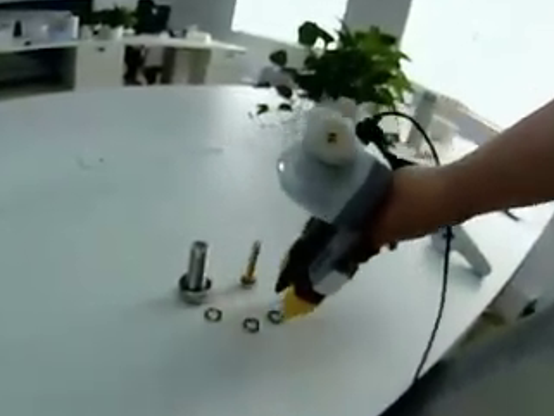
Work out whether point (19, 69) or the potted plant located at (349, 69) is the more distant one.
point (19, 69)
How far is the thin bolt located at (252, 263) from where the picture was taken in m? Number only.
0.41
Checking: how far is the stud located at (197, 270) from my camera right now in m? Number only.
0.35
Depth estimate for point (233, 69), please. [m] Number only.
3.38
